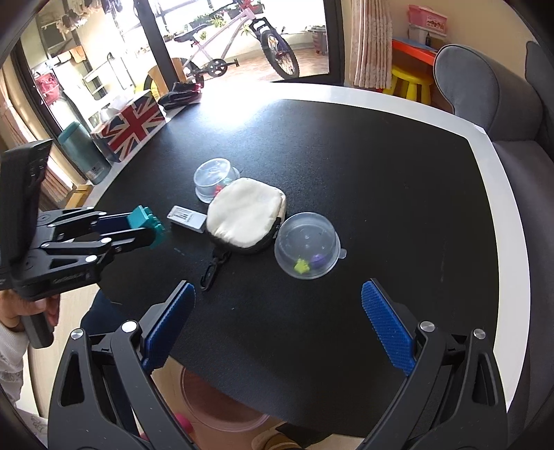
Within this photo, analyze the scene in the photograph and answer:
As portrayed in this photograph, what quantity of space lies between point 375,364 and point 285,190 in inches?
7.80

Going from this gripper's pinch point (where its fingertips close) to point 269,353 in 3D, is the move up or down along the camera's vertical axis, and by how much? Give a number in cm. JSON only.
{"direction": "down", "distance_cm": 6.8}

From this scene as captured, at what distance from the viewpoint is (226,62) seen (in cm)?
119.4

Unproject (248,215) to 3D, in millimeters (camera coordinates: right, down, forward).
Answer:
(-27, -9, 202)

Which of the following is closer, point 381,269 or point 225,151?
point 381,269

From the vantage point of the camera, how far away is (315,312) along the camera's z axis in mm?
164

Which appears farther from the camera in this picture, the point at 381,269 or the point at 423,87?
the point at 423,87

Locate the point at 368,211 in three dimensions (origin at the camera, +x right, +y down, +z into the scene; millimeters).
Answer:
(95, -13, 207)

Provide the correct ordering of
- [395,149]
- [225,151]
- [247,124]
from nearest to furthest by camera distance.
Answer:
[395,149]
[225,151]
[247,124]

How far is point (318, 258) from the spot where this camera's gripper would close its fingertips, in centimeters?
4.8

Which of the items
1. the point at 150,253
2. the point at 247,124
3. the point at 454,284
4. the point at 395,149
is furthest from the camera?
the point at 247,124

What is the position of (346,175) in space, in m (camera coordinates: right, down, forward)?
(0.082, -0.058, 0.238)

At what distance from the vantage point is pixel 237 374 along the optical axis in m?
0.144

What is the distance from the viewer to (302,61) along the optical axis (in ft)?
5.727

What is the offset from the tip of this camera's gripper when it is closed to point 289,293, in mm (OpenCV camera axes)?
(10, 22, 48)

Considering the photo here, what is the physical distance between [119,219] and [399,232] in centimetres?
28.0

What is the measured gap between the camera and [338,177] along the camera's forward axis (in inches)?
9.35

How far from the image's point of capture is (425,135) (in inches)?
10.26

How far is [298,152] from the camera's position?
272 mm

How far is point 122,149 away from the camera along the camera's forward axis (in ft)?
1.193

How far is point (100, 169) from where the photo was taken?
344 millimetres

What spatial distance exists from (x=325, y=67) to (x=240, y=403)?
2.214m

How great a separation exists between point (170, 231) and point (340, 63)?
1496 millimetres

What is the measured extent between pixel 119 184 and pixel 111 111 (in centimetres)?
20.0

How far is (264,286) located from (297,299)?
0.032 meters

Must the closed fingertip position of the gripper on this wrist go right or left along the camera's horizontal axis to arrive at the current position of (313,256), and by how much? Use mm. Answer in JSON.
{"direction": "right", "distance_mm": 28}

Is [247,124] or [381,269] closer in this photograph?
[381,269]
